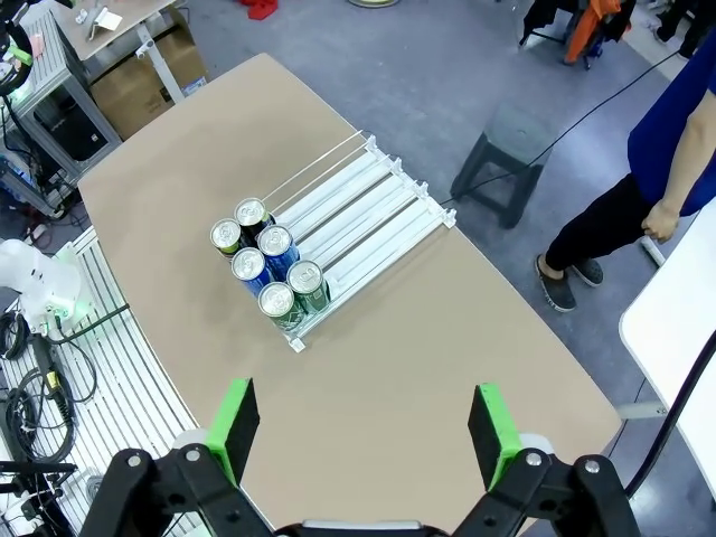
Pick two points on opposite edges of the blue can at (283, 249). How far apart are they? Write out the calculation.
True size ≈ 4.8 cm
Edges: (266, 259), (295, 244)
Apparent size = √((295 - 266)² + (259 - 244)²) = 33 px
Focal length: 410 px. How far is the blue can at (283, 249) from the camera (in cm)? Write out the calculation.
Depth = focal length · true size / apparent size = 410 · 4.8 / 33 = 59.6 cm
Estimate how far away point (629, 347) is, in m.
0.677
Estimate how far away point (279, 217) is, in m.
0.763
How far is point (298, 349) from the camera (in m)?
0.671
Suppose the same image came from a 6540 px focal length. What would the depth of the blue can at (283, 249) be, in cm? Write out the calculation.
Depth = focal length · true size / apparent size = 6540 · 4.8 / 33 = 951.3 cm
